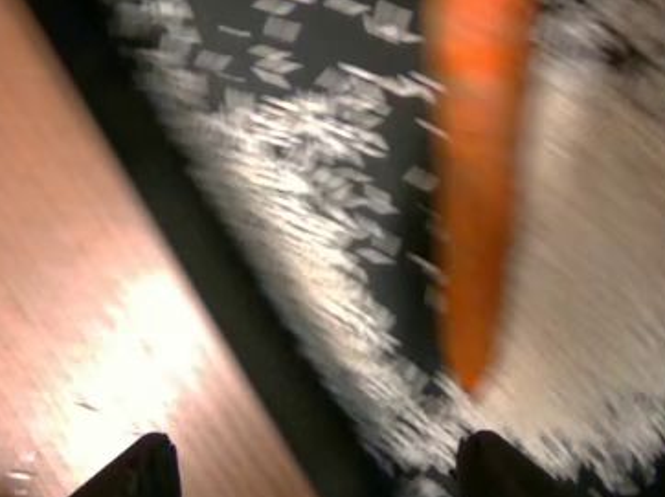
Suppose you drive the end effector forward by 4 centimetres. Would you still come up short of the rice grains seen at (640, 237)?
Yes
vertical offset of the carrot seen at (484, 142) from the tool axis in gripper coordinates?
0.023 metres up
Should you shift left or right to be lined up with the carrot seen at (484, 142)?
Right
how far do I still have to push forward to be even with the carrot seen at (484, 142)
0.108 metres
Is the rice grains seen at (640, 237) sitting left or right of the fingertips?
Right
